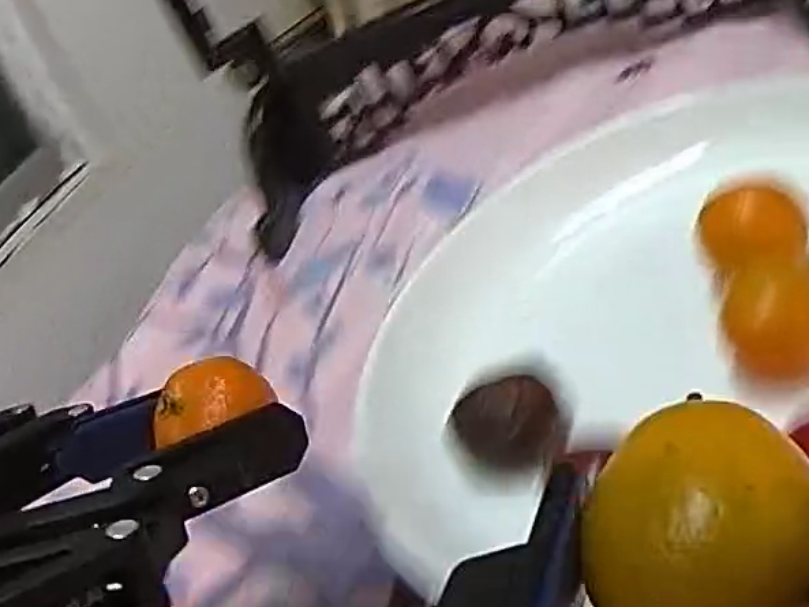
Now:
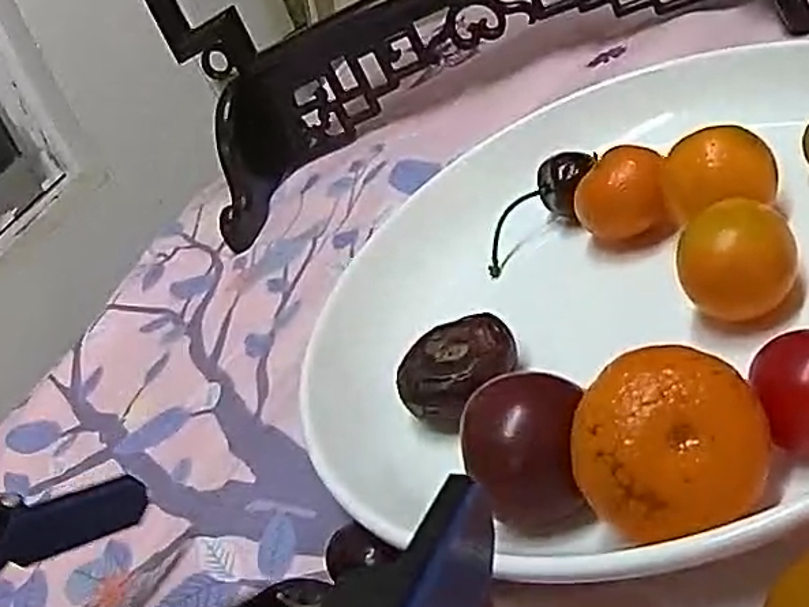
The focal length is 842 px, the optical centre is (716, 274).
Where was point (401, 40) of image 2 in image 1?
[430, 51]
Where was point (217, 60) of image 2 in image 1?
[247, 69]
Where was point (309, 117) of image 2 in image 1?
[337, 127]
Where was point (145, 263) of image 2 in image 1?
[177, 273]
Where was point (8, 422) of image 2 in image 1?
hidden
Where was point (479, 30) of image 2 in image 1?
[507, 41]
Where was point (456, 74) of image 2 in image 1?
[485, 81]
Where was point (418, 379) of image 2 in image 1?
[468, 433]
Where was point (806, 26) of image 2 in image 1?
out of view
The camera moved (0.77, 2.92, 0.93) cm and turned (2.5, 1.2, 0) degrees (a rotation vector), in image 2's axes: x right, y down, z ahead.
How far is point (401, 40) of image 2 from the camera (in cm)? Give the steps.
Match in image 1: (430, 51)
Lens distortion: too large to triangulate
Depth ≈ 50.3 cm
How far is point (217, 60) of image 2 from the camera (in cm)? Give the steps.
Match in image 1: (247, 69)
Lens distortion: too large to triangulate
Depth ≈ 48.4 cm
